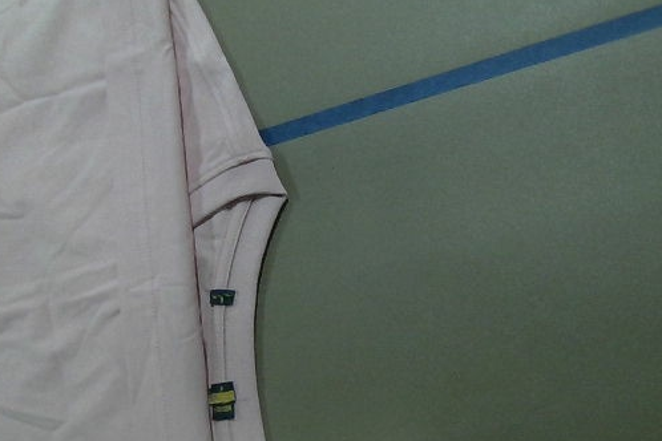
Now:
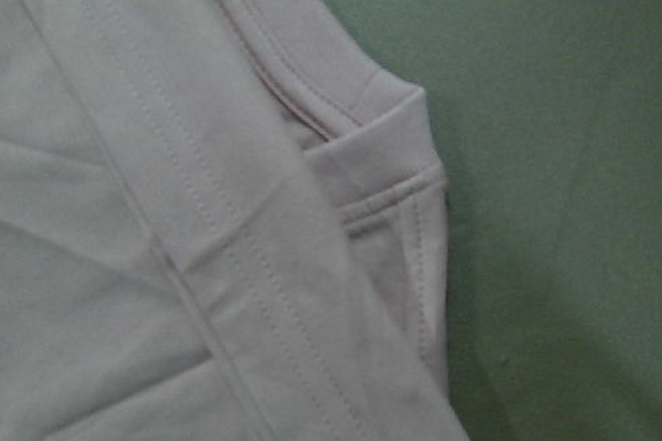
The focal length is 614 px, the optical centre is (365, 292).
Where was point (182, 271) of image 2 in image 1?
out of view
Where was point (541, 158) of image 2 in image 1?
out of view
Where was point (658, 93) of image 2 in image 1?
out of view
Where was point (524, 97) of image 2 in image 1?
out of view
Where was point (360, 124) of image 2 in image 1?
out of view
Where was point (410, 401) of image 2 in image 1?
out of view
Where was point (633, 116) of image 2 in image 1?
out of view
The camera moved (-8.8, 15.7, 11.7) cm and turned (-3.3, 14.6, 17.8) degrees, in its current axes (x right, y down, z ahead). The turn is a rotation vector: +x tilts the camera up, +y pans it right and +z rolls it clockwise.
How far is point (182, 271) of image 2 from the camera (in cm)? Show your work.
In image 1: out of view, so can't triangulate
Depth ≈ 15.8 cm
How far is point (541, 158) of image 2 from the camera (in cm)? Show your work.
In image 1: out of view, so can't triangulate
Depth ≈ 15.8 cm
